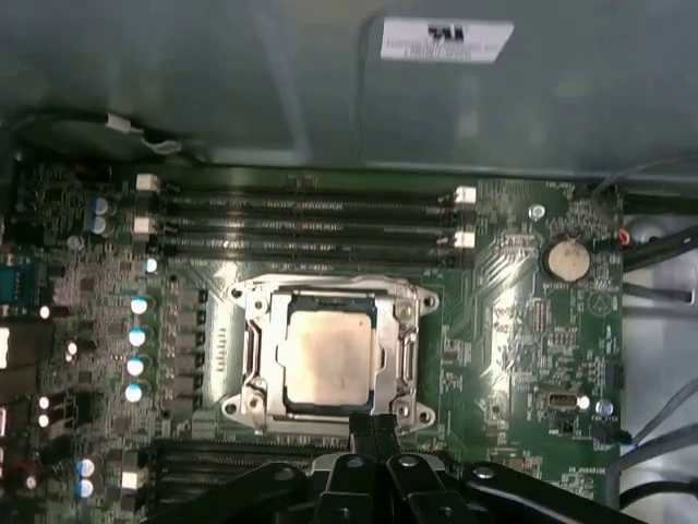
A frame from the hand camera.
greater camera distance (the spot at pixel x=612, y=195, the spot at pixel x=359, y=54):
The spot at pixel x=612, y=195
depth at the spot at pixel x=72, y=158:
210 millimetres
range to the cpu:
202 millimetres
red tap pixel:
Red tap not visible
